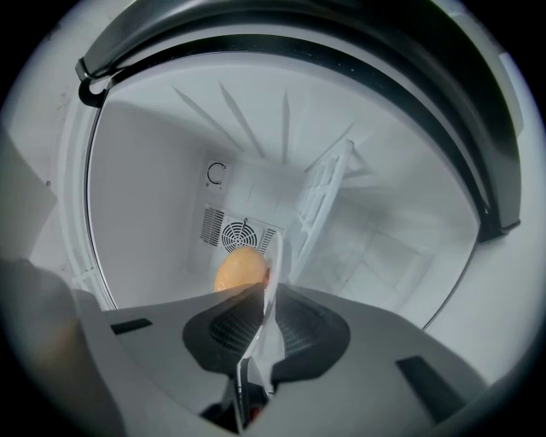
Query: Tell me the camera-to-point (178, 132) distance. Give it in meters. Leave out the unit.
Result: 0.148
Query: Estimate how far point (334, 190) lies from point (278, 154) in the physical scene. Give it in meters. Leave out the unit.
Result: 0.113
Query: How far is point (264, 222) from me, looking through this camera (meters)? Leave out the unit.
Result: 0.265
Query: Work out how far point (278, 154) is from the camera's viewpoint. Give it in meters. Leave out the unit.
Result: 0.164
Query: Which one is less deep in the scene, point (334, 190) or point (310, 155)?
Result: point (334, 190)
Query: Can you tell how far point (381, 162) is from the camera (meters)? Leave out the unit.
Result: 0.076
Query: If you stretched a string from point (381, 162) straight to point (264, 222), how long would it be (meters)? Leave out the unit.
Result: 0.219
